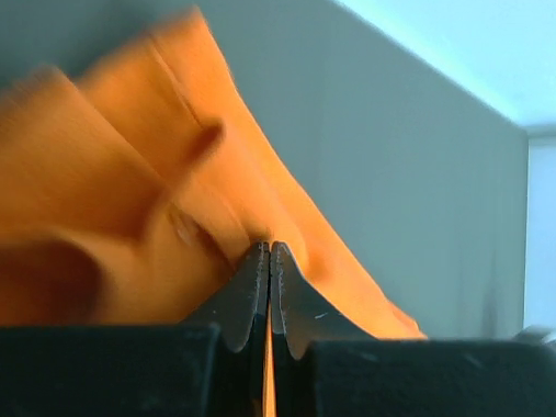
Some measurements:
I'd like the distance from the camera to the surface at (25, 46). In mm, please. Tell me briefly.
The distance from the camera to the surface at (25, 46) is 107mm.
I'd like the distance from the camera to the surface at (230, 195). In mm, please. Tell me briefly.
The distance from the camera to the surface at (230, 195) is 143mm.
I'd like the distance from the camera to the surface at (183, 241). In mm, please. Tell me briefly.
The distance from the camera to the surface at (183, 241) is 131mm.
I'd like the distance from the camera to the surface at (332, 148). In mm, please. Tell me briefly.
The distance from the camera to the surface at (332, 148) is 224mm.
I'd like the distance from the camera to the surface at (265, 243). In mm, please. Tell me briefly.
The distance from the camera to the surface at (265, 243) is 145mm.
